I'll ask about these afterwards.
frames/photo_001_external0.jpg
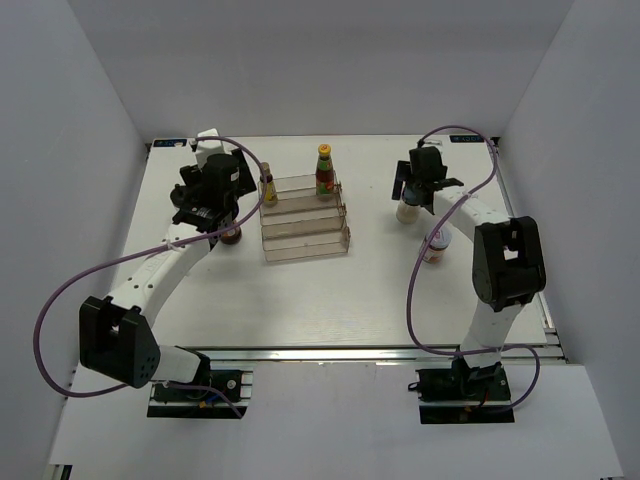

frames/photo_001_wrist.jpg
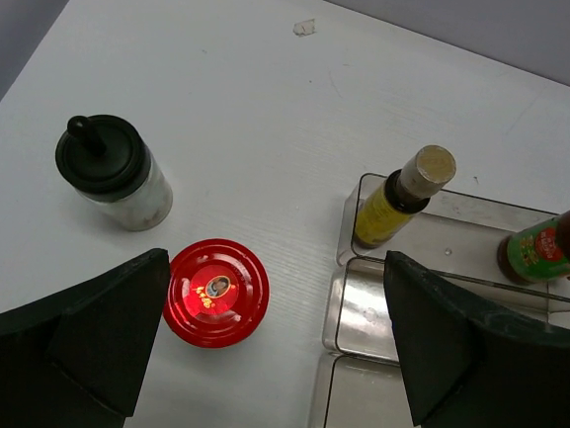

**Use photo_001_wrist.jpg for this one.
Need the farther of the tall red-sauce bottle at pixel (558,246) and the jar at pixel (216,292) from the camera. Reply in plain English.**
For the tall red-sauce bottle at pixel (558,246) versus the jar at pixel (216,292), the deeper object is the tall red-sauce bottle.

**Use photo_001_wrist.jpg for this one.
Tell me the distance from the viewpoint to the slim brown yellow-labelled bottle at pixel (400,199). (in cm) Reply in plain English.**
The camera sees the slim brown yellow-labelled bottle at pixel (400,199) at a depth of 28.3 cm.

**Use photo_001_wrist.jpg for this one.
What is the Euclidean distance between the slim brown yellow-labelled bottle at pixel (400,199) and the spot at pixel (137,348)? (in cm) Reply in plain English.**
The slim brown yellow-labelled bottle at pixel (400,199) and the spot at pixel (137,348) are 21.5 cm apart.

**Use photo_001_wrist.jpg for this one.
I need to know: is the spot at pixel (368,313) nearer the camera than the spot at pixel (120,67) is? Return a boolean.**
True

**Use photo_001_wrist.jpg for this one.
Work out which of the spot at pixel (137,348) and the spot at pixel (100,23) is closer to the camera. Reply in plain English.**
Between the spot at pixel (137,348) and the spot at pixel (100,23), the lens is nearest to the spot at pixel (137,348).

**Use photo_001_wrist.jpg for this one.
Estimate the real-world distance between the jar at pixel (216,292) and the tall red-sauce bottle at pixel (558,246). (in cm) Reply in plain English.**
The actual distance between the jar at pixel (216,292) and the tall red-sauce bottle at pixel (558,246) is close to 28.1 cm.

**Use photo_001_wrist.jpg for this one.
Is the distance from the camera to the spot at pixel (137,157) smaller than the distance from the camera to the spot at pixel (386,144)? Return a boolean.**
True

